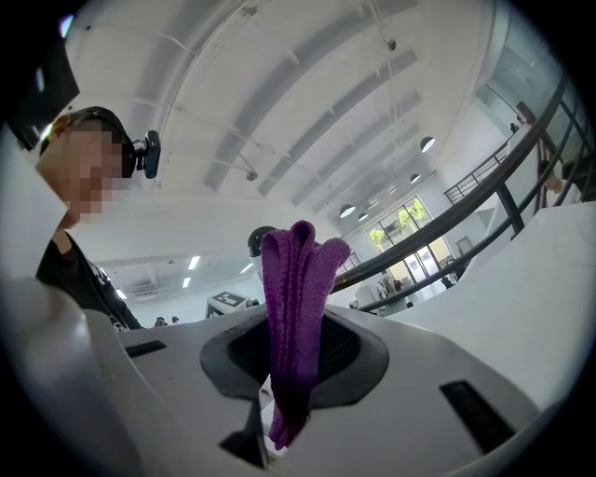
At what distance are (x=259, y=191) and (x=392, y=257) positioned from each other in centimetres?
412.1

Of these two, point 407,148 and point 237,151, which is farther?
point 407,148

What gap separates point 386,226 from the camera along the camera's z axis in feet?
22.87

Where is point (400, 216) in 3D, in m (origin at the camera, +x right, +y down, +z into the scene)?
(5.573, -1.067, 6.521)

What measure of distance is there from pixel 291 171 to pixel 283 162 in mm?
386

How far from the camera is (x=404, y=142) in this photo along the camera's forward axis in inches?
163.05

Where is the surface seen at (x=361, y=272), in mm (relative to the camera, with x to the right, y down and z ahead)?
(345, 192, 699)

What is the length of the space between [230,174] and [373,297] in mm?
8907

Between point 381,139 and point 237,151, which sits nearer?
point 237,151

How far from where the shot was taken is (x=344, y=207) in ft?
13.96

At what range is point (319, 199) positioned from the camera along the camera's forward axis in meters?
5.85

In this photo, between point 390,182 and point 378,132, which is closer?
point 378,132

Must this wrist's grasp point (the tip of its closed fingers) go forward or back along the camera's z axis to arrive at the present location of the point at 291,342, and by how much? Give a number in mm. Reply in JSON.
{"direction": "back", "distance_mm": 35}

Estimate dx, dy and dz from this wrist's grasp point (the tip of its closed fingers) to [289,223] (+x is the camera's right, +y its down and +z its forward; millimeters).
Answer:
(-266, -517, 4749)

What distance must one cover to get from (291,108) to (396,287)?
28.677 feet

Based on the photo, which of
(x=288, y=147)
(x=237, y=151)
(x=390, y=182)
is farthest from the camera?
(x=390, y=182)

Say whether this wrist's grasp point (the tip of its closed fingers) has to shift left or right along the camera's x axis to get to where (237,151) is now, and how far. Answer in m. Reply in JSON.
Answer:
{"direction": "left", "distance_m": 1.141}

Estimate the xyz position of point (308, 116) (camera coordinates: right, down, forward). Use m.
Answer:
(0.257, -2.620, 2.533)

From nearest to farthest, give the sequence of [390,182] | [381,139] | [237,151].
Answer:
[237,151] < [381,139] < [390,182]

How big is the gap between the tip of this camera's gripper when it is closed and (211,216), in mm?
3238

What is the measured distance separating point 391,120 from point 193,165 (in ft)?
18.10

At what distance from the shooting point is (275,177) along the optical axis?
12.349 ft

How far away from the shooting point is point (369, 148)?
13.371ft

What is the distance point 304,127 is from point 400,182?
5.85m

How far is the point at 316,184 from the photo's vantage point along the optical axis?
4764 millimetres

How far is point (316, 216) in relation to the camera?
653.2 centimetres

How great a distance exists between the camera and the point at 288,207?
200.96 inches
